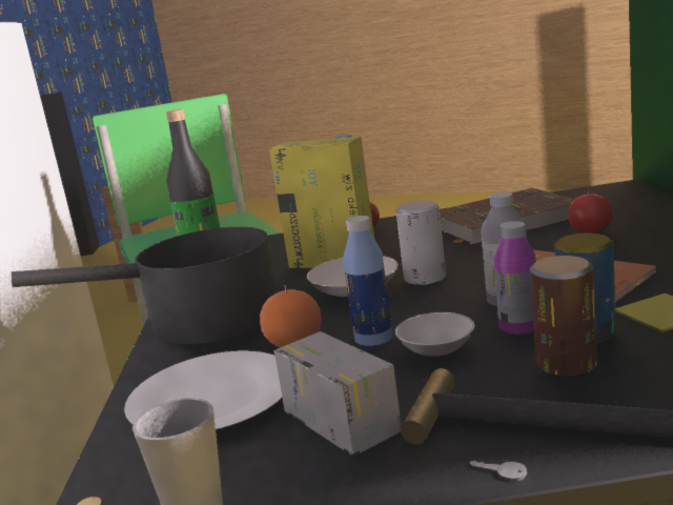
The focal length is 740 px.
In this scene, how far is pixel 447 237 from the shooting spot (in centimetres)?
137.7

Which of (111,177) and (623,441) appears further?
(111,177)

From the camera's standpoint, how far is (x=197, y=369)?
37.43 inches

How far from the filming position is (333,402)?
0.731m

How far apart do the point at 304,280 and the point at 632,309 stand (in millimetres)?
529

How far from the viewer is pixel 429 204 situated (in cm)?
113.5

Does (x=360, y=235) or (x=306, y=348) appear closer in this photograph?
(x=306, y=348)

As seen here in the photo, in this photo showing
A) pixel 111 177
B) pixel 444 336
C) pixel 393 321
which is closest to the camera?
pixel 444 336

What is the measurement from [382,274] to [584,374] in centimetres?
27.5

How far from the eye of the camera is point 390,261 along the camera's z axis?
1197 millimetres

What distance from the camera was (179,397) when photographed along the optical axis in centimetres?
89.8

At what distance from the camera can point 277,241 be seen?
1512 millimetres

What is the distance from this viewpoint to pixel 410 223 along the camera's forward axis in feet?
3.677

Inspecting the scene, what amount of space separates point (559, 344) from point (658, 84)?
827 millimetres

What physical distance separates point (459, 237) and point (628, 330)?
0.490 metres

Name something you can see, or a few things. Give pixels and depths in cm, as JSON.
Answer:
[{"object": "book", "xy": [525, 203], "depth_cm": 141.4}, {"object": "bowl", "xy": [435, 332], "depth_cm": 96.3}, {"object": "can", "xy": [564, 316], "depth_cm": 79.4}, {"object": "plate", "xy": [216, 382], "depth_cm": 92.2}]

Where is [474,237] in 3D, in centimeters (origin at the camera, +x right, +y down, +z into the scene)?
(24.4, -2.7, 131.3)

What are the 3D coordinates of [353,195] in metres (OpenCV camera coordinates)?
(0.029, -0.095, 1.234)
